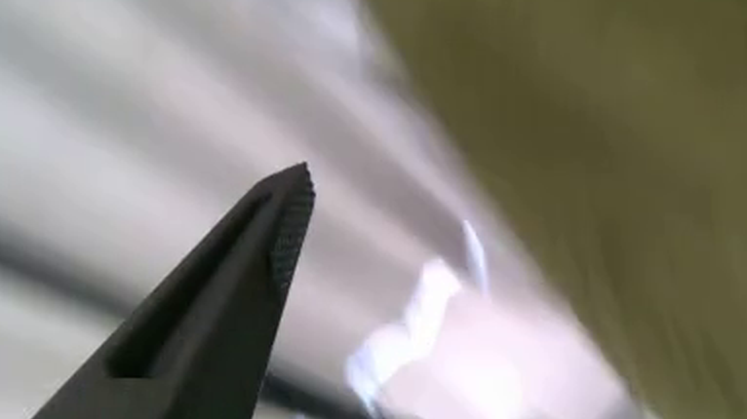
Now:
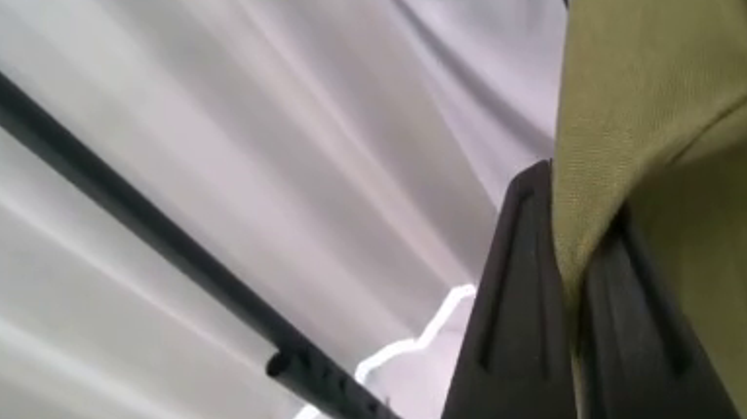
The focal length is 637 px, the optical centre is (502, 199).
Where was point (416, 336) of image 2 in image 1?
[392, 317]
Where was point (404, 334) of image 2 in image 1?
[380, 318]
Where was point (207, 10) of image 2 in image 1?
[99, 38]
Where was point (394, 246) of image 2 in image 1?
[350, 235]
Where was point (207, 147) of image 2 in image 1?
[134, 177]
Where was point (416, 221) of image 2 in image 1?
[366, 206]
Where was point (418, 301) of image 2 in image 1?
[386, 283]
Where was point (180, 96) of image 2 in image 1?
[92, 131]
